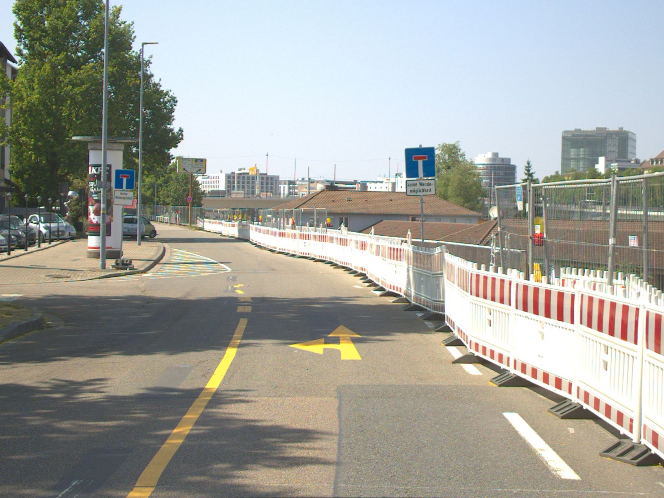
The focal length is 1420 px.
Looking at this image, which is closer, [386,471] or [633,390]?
[386,471]

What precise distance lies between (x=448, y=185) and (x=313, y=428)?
16991mm

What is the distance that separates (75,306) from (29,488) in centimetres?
1732

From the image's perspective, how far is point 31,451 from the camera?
9764mm

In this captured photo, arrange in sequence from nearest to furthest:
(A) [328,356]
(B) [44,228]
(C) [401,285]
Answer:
(A) [328,356]
(C) [401,285]
(B) [44,228]

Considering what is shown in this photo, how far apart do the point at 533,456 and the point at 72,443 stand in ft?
10.7

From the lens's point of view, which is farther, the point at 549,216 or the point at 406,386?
the point at 549,216

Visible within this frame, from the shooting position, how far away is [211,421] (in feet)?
36.9

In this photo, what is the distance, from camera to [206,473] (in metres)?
8.80

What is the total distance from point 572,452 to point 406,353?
7.08 metres

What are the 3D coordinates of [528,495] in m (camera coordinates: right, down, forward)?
(1.12, 1.40, 8.14)

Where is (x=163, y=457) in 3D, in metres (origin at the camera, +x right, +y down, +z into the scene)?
(-1.10, 1.36, 9.33)

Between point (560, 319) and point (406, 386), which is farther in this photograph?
point (406, 386)

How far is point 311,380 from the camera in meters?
14.3

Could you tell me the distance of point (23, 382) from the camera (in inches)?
566

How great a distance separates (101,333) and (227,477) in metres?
12.2

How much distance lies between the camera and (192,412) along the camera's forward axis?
11.7m

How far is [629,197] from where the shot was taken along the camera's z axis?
12.5 metres

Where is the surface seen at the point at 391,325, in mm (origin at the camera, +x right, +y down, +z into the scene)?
(866, 1122, 20847)

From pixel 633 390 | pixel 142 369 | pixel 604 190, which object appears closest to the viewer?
pixel 633 390

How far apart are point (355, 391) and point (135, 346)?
5625 mm

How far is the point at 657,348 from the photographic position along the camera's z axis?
9.32 meters

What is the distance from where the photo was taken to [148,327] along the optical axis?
69.1 feet
